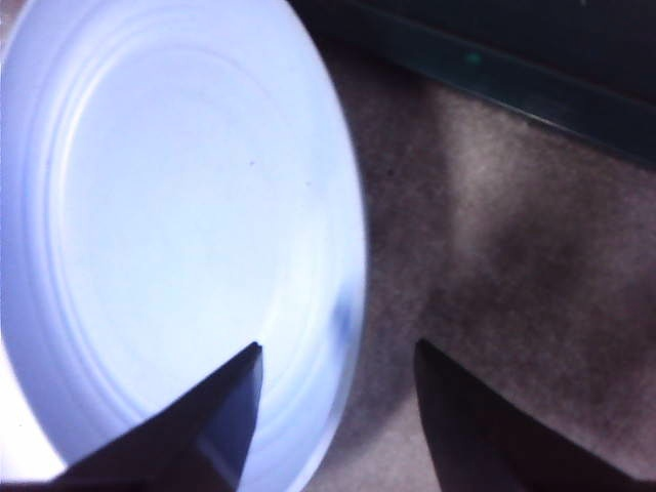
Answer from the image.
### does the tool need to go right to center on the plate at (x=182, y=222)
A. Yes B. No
B. No

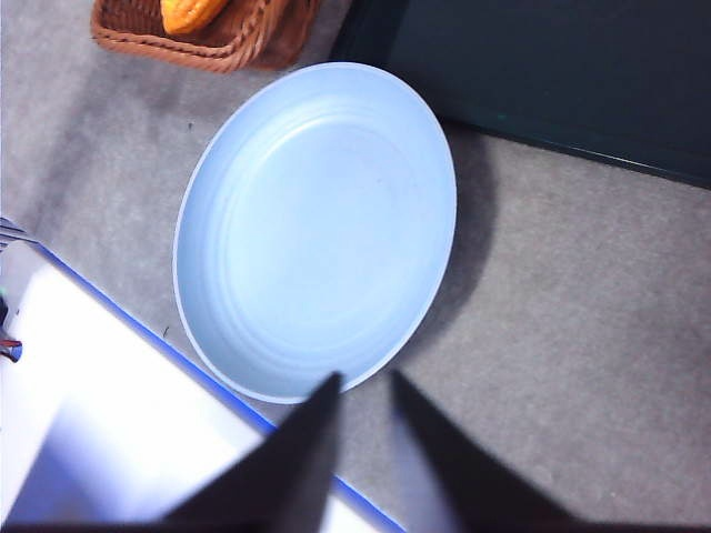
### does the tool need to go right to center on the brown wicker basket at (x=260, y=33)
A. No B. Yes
A. No

